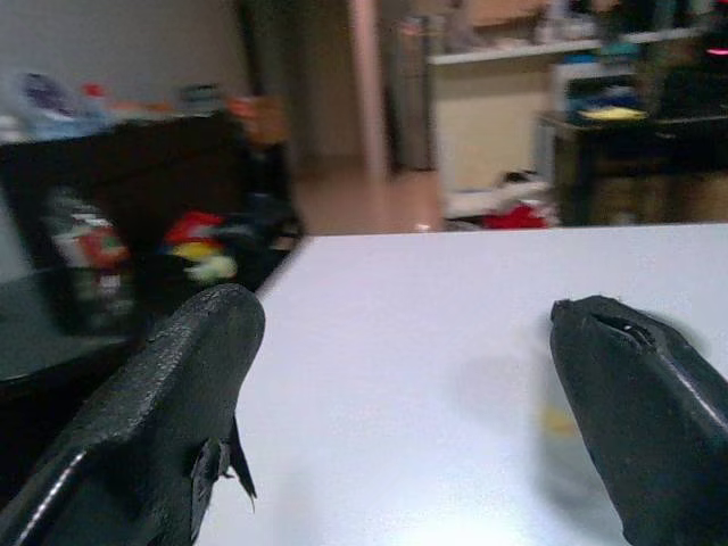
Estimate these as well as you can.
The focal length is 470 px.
- 3D dist point (168,411) to point (425,503): 260 mm
- more distant: point (425,503) or point (168,411): point (425,503)
- point (684,443) depth value: 63 mm
- Distance (point (684,443), point (497,469)): 262 mm
- point (701,380) to point (449,436) straight line: 286 mm
